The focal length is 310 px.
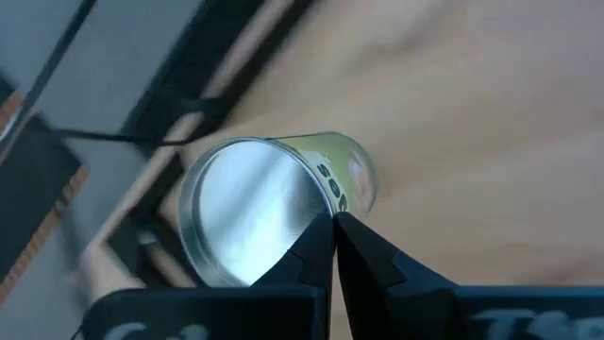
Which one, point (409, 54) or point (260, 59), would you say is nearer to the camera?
point (409, 54)

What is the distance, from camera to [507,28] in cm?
23.8

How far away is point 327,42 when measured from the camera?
323 millimetres

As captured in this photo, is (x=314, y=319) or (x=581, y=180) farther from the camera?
(x=581, y=180)

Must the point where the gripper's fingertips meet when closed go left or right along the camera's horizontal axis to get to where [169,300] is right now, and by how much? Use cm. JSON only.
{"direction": "left", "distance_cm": 2.6}

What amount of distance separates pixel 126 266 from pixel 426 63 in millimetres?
401

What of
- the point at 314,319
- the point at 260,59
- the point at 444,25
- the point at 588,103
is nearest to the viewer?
the point at 314,319

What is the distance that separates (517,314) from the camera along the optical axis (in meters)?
0.036

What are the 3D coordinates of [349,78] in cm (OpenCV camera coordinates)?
(4.6, -9.8, 31.8)

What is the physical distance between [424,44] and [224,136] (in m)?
0.233

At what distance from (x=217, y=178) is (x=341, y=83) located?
22.3cm

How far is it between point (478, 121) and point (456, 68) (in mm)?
47

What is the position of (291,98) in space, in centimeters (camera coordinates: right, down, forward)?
(-1.5, -8.2, 33.5)

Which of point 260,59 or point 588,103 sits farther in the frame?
point 260,59

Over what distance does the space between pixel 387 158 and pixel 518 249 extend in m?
0.126

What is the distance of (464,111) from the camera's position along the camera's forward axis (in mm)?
249

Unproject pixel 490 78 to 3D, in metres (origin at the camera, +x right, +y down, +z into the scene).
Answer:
(0.149, -0.076, 0.243)

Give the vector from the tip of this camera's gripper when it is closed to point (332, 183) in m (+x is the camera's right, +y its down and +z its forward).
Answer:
(0.001, -0.015, 0.015)

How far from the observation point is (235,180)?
0.438ft

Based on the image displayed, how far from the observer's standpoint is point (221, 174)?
134 mm

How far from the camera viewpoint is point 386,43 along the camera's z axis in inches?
12.06

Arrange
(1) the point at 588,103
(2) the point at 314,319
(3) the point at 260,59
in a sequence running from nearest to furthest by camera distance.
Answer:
(2) the point at 314,319
(1) the point at 588,103
(3) the point at 260,59

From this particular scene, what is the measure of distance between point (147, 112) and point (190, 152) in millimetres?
82

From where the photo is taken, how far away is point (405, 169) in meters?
0.263

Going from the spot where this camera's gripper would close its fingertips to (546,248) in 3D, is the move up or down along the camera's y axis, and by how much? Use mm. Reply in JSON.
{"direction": "down", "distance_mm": 40}

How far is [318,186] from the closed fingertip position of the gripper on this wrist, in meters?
0.015

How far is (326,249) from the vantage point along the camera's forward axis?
7.6 centimetres
